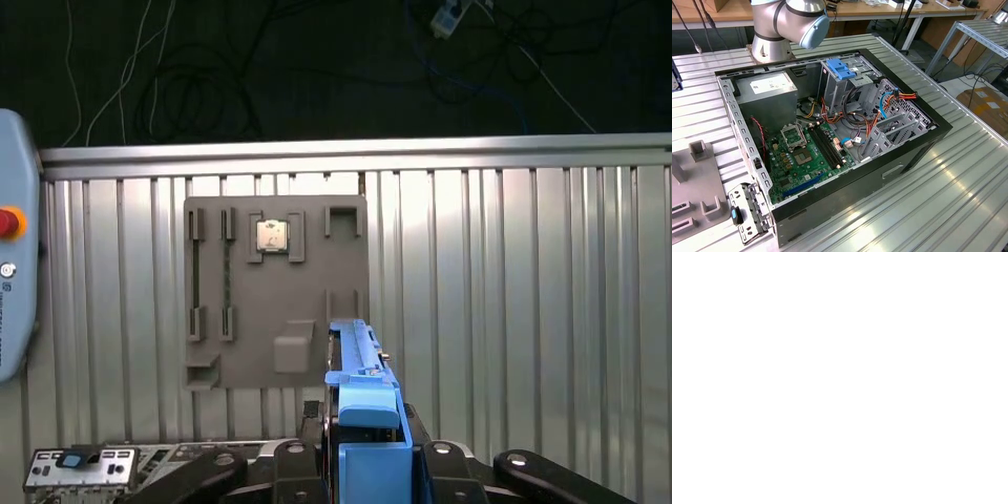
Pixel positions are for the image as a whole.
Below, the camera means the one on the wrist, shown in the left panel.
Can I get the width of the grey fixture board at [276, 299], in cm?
About 20.3 centimetres

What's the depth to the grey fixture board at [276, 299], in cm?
About 47.0 centimetres

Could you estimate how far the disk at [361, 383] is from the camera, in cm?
About 13.4 centimetres

